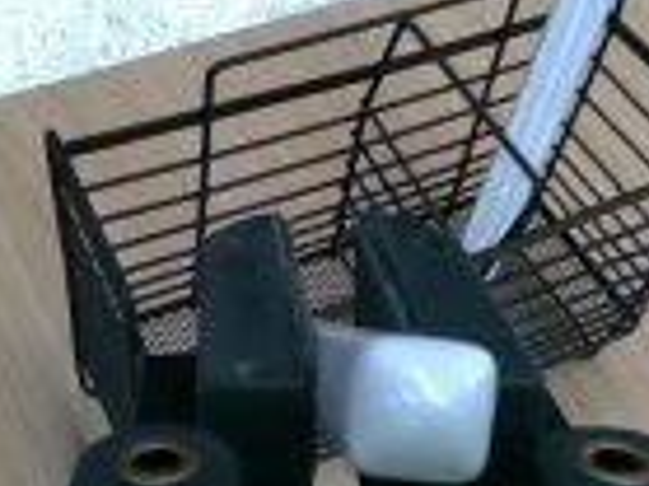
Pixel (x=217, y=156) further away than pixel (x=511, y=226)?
yes
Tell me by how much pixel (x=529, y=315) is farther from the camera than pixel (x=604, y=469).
roughly 34.8 cm
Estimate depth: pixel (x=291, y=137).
roughly 47.5 cm
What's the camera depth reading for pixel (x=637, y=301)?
roughly 39.4 cm
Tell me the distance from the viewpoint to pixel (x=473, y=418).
roughly 7.6 cm
